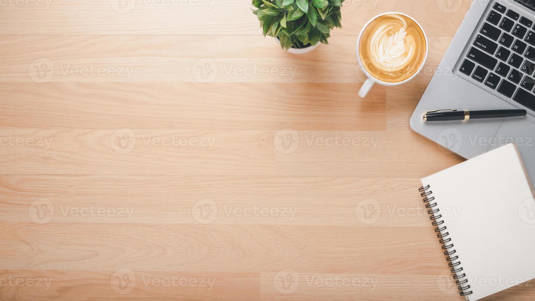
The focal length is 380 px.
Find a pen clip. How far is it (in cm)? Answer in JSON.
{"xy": [442, 109], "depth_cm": 52.0}
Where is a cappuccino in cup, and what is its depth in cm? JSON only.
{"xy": [391, 49], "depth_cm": 49.9}
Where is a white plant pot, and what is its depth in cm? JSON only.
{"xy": [299, 49], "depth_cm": 50.5}
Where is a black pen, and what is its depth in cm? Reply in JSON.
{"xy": [470, 114], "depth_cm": 51.0}
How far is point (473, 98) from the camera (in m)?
0.519
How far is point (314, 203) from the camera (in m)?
0.547
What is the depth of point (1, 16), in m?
0.573
